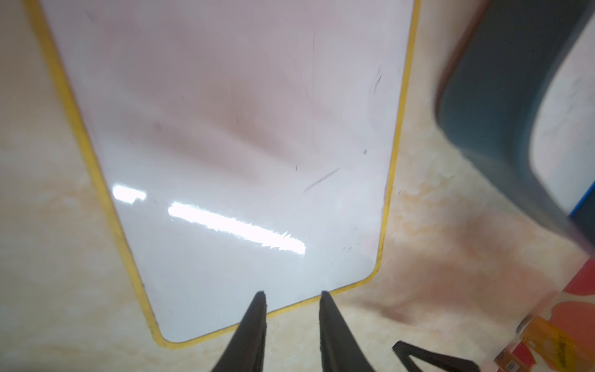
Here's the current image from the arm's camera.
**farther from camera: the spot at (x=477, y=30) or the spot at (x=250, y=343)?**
spot at (x=477, y=30)

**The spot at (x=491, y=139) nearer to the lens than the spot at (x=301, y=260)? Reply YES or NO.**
YES

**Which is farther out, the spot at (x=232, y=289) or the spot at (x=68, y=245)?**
spot at (x=232, y=289)

